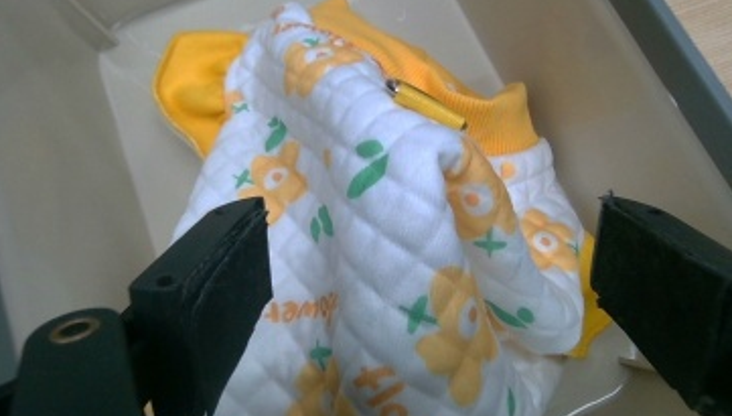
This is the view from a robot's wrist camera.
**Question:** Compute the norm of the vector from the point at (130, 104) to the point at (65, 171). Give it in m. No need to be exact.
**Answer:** 0.06

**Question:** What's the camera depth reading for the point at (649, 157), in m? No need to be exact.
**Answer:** 0.14

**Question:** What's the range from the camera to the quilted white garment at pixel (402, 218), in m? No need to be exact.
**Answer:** 0.10

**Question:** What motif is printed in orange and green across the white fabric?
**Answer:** flowers with leaves

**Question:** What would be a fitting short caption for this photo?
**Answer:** Gripper above a floral quilted garment in a bin

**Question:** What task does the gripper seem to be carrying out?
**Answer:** It seems to be reaching into a bin to pick something up.

